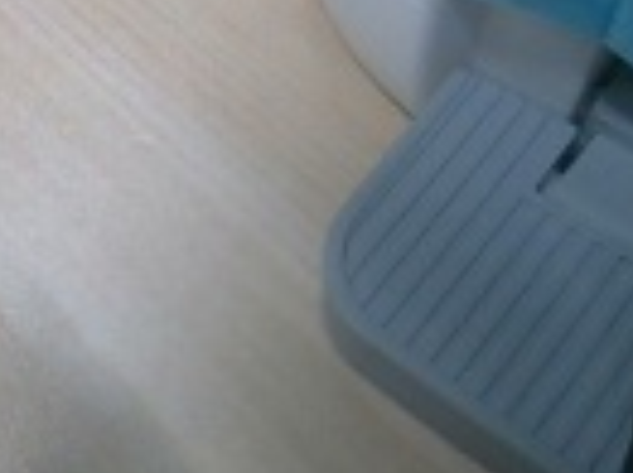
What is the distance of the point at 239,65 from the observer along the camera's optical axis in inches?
5.95

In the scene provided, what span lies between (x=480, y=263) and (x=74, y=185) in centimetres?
5.3

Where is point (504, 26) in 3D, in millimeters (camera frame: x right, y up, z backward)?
(21, 24, -122)

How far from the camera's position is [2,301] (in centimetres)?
12.5

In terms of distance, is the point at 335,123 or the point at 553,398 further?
the point at 335,123

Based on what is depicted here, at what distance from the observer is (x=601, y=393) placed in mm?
116

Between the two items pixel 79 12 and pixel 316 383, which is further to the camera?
pixel 79 12

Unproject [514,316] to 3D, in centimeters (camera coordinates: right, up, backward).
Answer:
(2.1, -0.9, -11.9)

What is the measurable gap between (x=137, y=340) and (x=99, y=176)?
0.025 metres

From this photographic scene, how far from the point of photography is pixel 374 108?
149mm

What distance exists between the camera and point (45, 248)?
0.426 ft

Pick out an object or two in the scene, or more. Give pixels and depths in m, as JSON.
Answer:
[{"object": "grey pedal", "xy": [495, 292], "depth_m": 0.120}]

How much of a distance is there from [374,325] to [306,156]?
0.033m

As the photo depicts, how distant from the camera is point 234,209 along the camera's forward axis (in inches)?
5.37

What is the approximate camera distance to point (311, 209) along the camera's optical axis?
0.138 meters

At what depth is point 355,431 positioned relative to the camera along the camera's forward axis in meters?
0.121

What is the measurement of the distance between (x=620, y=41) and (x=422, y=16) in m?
0.027
